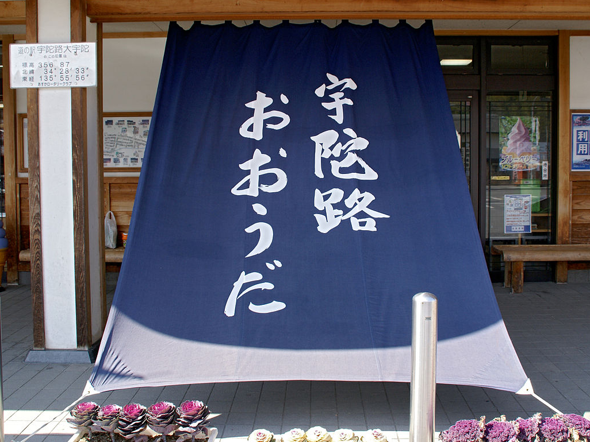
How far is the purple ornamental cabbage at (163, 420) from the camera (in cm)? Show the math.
Edge pixels: (164, 401), (164, 436)
Real size: about 18.3 cm
Size in pixels = 436 - 401 = 35 px
Focal length: about 490 px
Distance from the camera = focal length * real size / size in pixels = 490 * 18.3 / 35 = 256.2 cm
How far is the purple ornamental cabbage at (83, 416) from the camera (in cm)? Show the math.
Edge pixels: (66, 418), (95, 418)
Real size: about 15.1 cm
Size in pixels = 95 - 66 = 29 px
Distance from the camera = focal length * real size / size in pixels = 490 * 15.1 / 29 = 255.1 cm
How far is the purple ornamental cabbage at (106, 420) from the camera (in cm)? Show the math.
Edge pixels: (91, 429), (120, 406)
Real size: about 19.8 cm
Size in pixels = sqrt((120 - 91)^2 + (429 - 406)^2) = 37 px
Distance from the camera = focal length * real size / size in pixels = 490 * 19.8 / 37 = 262.2 cm
